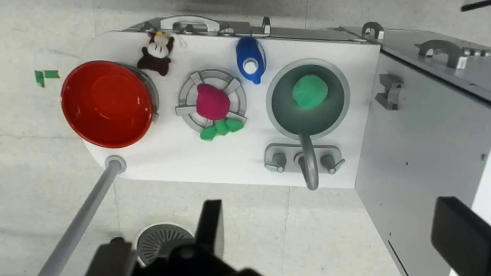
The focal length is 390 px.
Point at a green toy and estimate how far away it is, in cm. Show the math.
Pixel: (311, 91)
Opposite edges: (297, 104), (322, 79)
Size in pixels = √((322 - 297)² + (104 - 79)²) = 35 px
True size ≈ 6.4 cm
Depth = focal length · true size / size in pixels = 390 · 6.4 / 35 = 71.3 cm
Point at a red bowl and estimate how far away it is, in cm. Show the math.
Pixel: (107, 104)
Opposite edges: (96, 145), (118, 63)
Size in pixels = √((118 - 96)² + (145 - 63)²) = 85 px
True size ≈ 15.4 cm
Depth = focal length · true size / size in pixels = 390 · 15.4 / 85 = 70.7 cm
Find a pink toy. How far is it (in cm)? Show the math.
Pixel: (212, 102)
Opposite edges: (196, 101), (230, 104)
Size in pixels = √((230 - 196)² + (104 - 101)²) = 34 px
True size ≈ 6.1 cm
Depth = focal length · true size / size in pixels = 390 · 6.1 / 34 = 70.0 cm
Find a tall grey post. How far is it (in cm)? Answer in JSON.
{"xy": [80, 221], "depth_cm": 65.6}
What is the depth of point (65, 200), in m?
1.329
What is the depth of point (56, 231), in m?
1.381
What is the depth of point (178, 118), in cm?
76.9
